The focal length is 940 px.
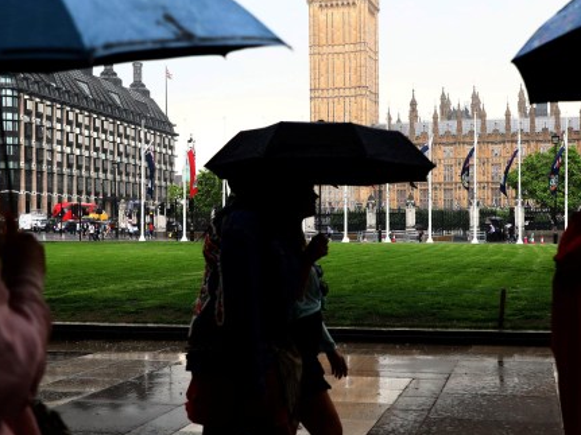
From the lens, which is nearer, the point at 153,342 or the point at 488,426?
the point at 488,426

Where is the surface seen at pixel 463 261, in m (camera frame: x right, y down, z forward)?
(5.67, 1.47, 30.53)

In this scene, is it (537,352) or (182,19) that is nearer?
(182,19)

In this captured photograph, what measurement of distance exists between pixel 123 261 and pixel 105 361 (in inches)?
817

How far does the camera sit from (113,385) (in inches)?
337

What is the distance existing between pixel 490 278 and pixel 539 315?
855 centimetres

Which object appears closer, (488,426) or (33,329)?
(33,329)

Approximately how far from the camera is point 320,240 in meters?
3.97

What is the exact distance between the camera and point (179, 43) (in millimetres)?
1882

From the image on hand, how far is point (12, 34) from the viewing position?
1.65 metres

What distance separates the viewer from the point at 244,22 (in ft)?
6.91

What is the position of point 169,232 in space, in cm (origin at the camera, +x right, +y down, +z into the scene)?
(-950, 120, 7365)

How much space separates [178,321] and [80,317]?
68.8 inches

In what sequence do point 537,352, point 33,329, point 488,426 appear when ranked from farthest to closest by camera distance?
point 537,352 > point 488,426 > point 33,329

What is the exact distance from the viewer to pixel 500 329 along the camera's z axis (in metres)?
11.4

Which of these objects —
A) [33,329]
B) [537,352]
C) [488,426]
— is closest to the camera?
[33,329]

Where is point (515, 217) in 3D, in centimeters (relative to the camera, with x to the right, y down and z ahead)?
(1768, 3, 7310)

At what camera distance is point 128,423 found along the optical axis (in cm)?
694

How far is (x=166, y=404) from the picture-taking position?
25.0ft

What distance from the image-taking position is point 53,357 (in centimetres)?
1052

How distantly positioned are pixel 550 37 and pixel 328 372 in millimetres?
6347

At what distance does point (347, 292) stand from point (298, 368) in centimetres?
1388

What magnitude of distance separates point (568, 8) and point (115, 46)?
5.32 feet
